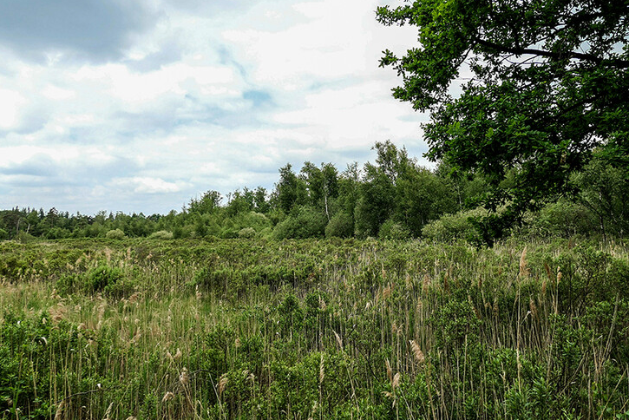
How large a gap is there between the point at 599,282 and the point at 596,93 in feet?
8.99

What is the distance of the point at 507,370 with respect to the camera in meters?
3.04

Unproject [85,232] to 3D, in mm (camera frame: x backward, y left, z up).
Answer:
(-70057, 39356, -4162)

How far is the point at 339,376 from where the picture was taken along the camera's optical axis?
131 inches

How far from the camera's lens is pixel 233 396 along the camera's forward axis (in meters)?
3.44

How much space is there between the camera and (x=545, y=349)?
3.74 meters

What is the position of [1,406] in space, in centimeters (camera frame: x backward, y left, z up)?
(-355, 276, -175)

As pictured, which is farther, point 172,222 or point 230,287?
point 172,222

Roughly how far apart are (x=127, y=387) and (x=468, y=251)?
780 centimetres

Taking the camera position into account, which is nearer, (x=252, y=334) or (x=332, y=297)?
(x=252, y=334)

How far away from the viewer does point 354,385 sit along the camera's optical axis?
346 cm

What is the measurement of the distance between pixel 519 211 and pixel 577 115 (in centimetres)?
152

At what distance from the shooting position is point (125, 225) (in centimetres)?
7603

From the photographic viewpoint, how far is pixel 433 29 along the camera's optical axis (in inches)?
253

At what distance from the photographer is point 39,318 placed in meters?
4.47

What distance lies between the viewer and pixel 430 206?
3456 centimetres

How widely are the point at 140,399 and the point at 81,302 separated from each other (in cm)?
459

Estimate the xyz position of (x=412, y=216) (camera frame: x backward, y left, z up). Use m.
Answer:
(-35.37, -9.03, -0.65)

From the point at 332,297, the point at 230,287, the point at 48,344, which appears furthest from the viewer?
the point at 230,287

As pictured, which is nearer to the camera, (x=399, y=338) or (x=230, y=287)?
(x=399, y=338)

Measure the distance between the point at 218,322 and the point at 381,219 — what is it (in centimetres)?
3376

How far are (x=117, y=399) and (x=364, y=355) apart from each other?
2.33 m

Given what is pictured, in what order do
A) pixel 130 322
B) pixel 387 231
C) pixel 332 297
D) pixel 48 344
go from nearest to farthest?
pixel 48 344
pixel 130 322
pixel 332 297
pixel 387 231
